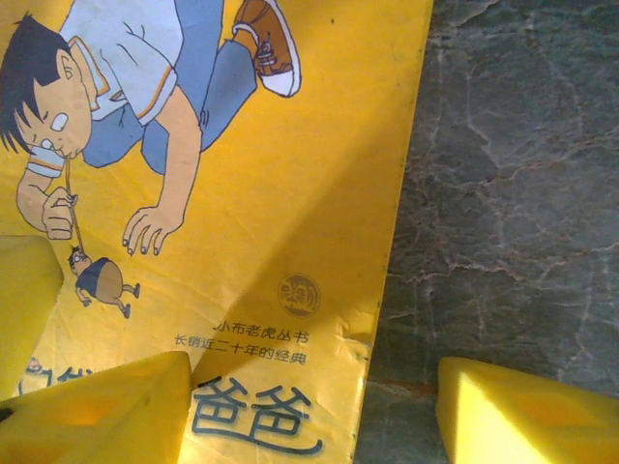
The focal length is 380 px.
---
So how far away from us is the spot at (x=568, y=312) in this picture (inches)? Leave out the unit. 3.3
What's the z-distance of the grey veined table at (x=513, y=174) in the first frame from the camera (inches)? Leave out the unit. 3.3
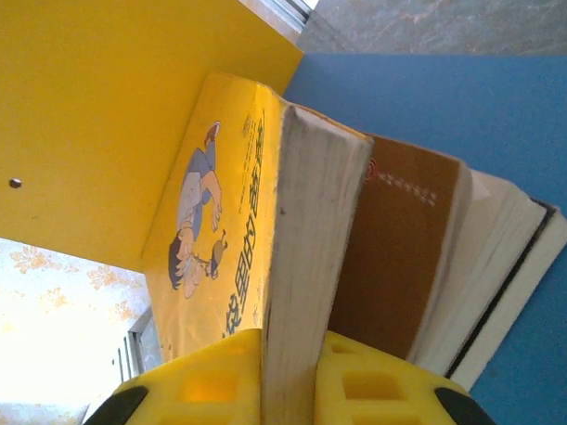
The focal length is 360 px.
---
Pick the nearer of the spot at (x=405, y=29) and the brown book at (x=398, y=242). brown book at (x=398, y=242)
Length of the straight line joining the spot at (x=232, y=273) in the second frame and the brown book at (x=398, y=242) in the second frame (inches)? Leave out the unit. 2.6
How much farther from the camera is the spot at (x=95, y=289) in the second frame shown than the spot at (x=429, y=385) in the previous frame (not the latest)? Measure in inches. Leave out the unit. 23.9
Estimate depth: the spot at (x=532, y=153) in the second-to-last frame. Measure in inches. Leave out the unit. 3.2
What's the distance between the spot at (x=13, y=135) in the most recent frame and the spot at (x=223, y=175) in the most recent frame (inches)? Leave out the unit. 5.3
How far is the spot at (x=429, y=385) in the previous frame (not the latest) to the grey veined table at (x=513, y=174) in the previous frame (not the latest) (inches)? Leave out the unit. 2.1
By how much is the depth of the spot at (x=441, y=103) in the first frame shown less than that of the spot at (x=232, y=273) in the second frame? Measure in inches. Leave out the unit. 1.9
